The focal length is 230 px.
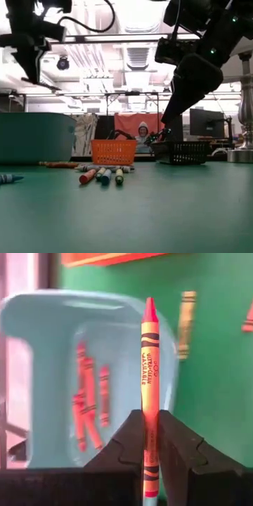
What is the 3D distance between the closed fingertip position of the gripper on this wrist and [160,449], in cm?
2.3

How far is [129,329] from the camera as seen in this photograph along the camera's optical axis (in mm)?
295

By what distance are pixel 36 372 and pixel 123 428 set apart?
9.19 inches

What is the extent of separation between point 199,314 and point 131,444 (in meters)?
0.228

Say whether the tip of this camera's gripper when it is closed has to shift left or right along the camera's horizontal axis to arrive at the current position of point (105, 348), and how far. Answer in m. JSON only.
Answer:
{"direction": "left", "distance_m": 0.040}

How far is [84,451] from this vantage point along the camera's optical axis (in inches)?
14.03

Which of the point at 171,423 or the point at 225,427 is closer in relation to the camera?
the point at 171,423

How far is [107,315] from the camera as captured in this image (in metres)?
0.278

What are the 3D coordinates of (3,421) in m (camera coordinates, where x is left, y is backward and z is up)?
(0.917, -1.708, -0.319)

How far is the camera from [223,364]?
0.857 ft

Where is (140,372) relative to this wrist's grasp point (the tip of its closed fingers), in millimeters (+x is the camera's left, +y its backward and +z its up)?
(-6, -193, 29)

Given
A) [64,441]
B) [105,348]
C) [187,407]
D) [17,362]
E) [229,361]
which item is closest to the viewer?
[229,361]

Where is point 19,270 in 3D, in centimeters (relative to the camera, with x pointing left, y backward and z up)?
(64.1, -137.8, 65.8)

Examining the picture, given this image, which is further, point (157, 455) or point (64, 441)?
point (64, 441)

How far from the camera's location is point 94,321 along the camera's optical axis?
30.4cm

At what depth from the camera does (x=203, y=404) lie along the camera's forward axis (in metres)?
0.279

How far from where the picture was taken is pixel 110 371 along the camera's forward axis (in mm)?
318

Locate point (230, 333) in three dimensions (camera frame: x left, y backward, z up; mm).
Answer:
(-116, -252, 51)

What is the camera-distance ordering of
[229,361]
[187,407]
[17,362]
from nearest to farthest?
[229,361] < [187,407] < [17,362]

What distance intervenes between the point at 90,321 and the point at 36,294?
4.18 inches

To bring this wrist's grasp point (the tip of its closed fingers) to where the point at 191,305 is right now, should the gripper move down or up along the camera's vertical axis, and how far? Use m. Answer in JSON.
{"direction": "up", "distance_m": 0.106}

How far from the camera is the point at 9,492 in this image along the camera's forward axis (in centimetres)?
3.6

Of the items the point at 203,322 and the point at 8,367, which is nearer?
the point at 203,322

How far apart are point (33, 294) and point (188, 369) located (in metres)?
0.186

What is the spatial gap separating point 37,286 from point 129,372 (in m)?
0.180

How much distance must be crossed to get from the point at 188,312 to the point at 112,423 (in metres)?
0.184

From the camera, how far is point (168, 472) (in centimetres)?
7.6
